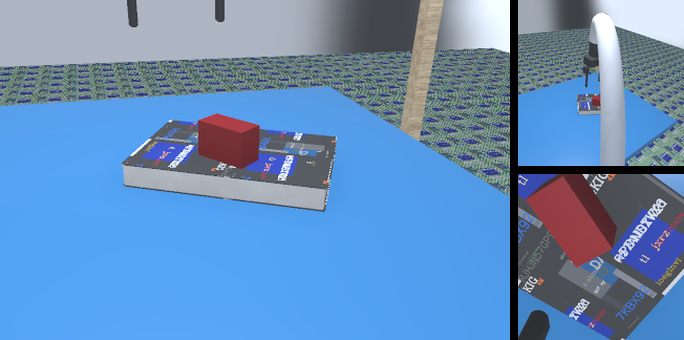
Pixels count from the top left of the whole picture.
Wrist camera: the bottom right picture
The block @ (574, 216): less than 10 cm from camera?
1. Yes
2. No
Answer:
2. No
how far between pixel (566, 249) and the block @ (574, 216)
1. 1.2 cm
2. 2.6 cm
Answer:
2. 2.6 cm
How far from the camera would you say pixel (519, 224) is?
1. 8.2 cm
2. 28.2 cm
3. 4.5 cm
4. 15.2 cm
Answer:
2. 28.2 cm
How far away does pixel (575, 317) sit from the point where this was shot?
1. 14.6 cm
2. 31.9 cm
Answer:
2. 31.9 cm
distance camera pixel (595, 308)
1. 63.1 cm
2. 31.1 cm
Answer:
2. 31.1 cm
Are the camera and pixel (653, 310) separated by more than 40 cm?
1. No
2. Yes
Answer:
1. No
